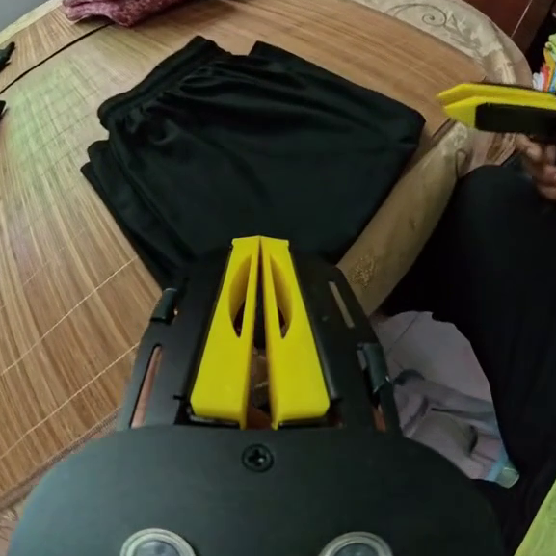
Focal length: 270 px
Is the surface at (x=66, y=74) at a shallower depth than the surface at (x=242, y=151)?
Nope.

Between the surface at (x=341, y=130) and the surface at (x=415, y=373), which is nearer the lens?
The surface at (x=341, y=130).

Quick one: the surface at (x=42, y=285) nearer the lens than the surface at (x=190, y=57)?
Yep.

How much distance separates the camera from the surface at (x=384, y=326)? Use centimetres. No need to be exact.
107 centimetres.

